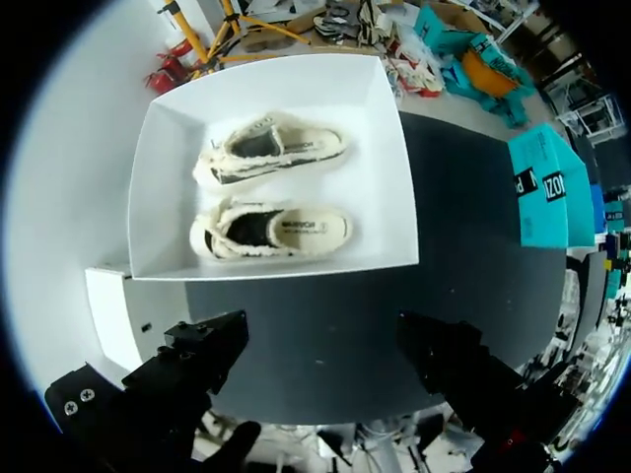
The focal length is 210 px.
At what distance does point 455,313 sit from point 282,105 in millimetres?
530

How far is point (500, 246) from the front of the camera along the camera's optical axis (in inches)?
13.63

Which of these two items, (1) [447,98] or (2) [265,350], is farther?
(1) [447,98]

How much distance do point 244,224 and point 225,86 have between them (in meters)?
0.23

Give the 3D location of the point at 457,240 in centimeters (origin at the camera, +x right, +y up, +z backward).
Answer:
(26.7, 0.4, -34.5)

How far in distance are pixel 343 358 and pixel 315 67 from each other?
487 millimetres

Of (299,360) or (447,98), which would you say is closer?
(299,360)

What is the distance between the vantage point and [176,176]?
311 millimetres

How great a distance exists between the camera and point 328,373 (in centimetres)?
34.6

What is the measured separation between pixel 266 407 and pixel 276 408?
0.075ft

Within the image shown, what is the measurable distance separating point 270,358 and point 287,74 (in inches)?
19.16

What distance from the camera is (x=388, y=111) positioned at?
224mm

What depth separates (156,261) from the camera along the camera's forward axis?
0.865 ft

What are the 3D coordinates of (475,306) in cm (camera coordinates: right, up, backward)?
(33.5, -14.0, -34.7)

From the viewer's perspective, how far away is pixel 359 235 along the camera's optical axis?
340 millimetres

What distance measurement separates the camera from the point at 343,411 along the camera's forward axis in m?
0.35

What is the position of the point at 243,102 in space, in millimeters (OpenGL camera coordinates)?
(-139, 248, -289)

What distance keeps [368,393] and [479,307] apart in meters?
0.31

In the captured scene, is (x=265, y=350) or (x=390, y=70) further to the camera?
(x=390, y=70)

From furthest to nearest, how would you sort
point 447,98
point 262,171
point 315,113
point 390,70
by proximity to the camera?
point 447,98
point 390,70
point 315,113
point 262,171

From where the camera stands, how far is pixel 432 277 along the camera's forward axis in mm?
345

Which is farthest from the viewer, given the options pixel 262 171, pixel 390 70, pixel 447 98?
pixel 447 98

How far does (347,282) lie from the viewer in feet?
1.13
